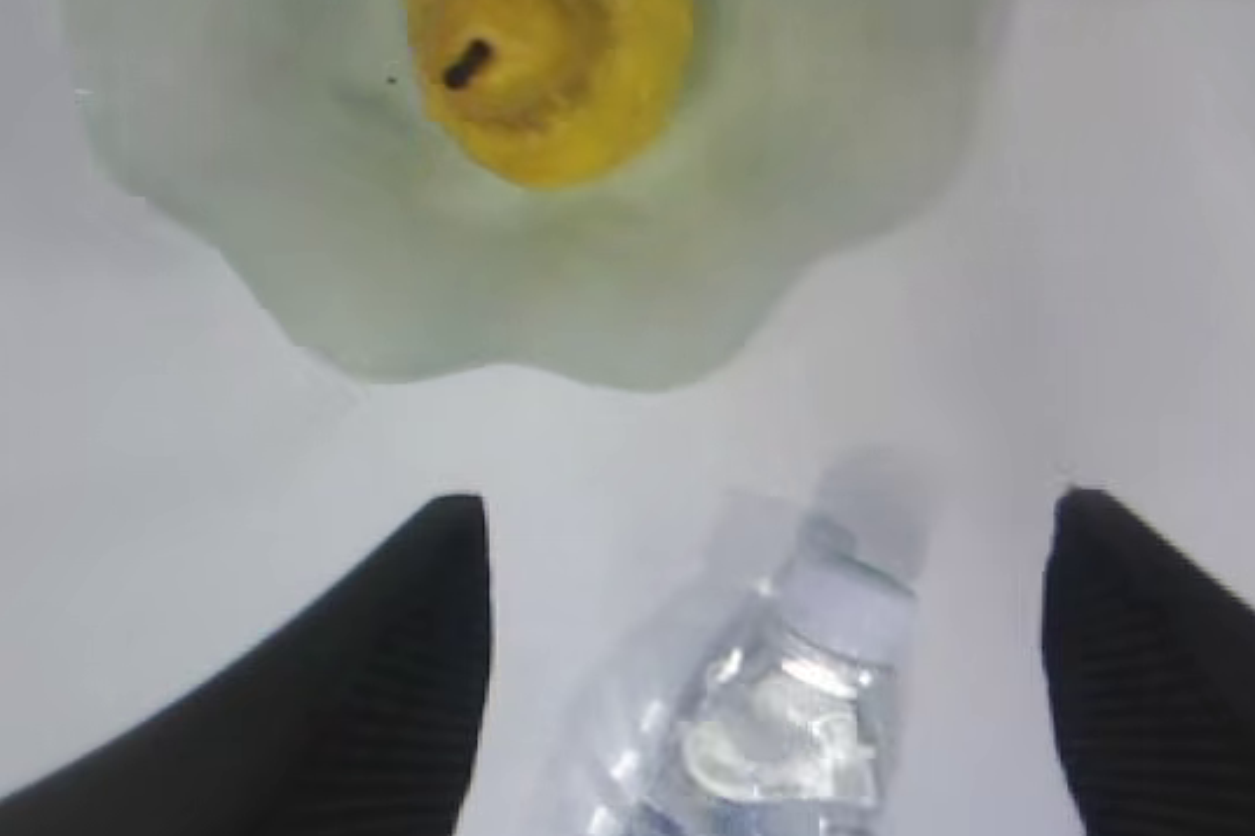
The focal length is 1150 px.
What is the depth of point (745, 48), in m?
0.310
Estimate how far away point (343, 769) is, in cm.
8.2
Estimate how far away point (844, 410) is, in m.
0.308
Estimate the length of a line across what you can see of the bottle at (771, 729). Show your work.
Actual size ~ 5.7 cm
Endpoints: (683, 694), (887, 776)
Size in the image = sqrt((887 - 683)**2 + (776 - 694)**2) = 220 px
